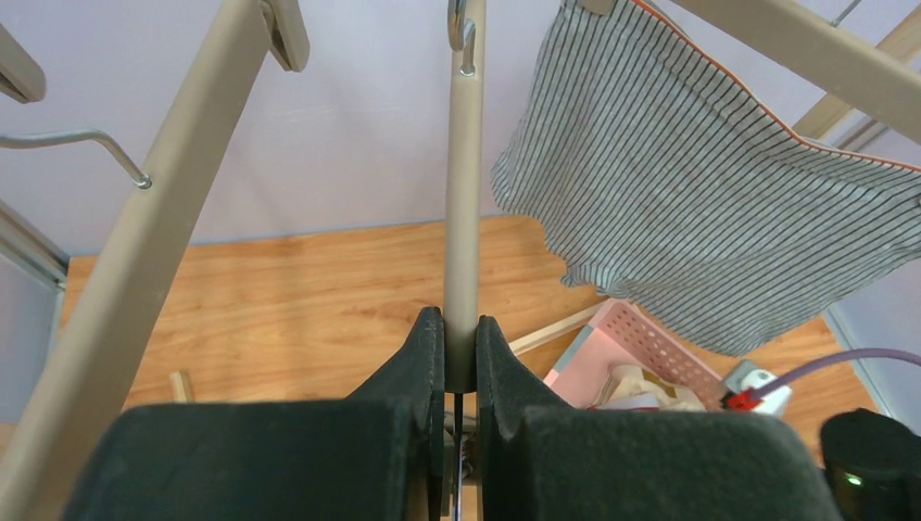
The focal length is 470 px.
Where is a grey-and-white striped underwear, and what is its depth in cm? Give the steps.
Location: (727, 223)
Opposite edges: (530, 99), (849, 291)
Apparent size = sqrt((849 - 530)^2 + (291 - 99)^2) = 372 px
Actual size ≈ 29.0 cm
Depth = focal length * actual size / apparent size = 470 * 29.0 / 372 = 36.6 cm
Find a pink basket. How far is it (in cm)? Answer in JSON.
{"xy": [621, 339], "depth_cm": 66.9}
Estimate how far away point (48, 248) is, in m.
0.577
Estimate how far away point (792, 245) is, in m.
0.348
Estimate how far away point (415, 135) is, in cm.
55.7
